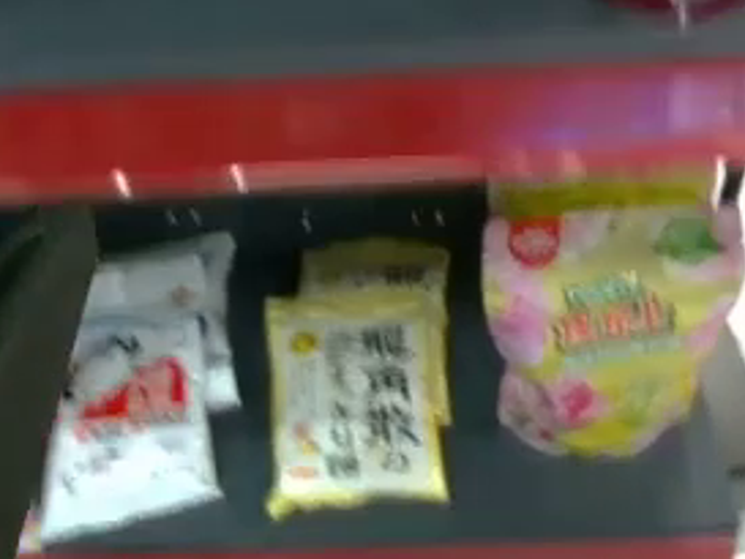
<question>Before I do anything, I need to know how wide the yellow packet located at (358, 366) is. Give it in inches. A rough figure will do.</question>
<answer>5 inches</answer>
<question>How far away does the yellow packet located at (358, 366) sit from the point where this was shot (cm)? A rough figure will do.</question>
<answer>72 centimeters</answer>
